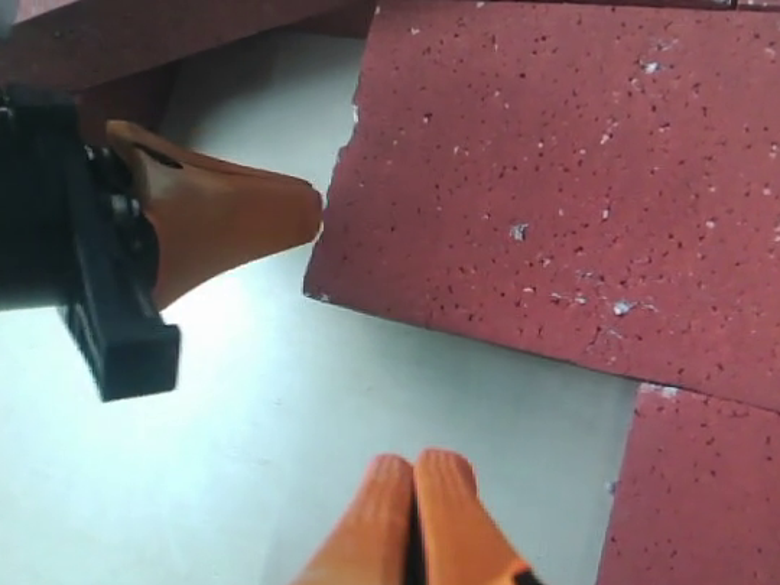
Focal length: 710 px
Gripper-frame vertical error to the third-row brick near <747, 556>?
down 62 millimeters

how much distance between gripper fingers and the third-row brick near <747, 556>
129 millimeters

